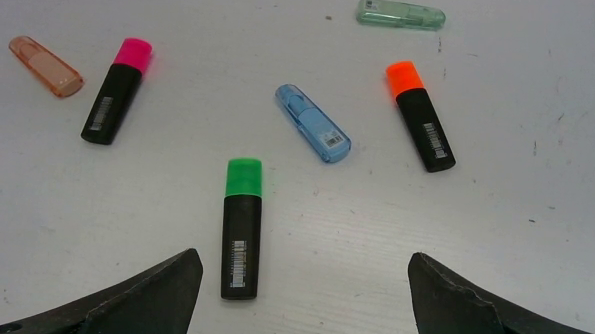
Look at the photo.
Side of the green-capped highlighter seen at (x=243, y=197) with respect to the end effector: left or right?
Should be left.
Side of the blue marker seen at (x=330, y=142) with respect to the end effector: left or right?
Should be right.
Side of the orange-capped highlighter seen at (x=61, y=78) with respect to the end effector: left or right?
Should be left.
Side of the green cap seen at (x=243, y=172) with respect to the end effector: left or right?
Should be left.
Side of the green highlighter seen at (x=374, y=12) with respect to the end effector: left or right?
Should be right.
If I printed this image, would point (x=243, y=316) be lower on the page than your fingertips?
Yes.
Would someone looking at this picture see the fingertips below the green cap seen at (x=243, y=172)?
Yes.
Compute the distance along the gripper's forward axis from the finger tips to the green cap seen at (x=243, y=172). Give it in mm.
It's 128 mm.
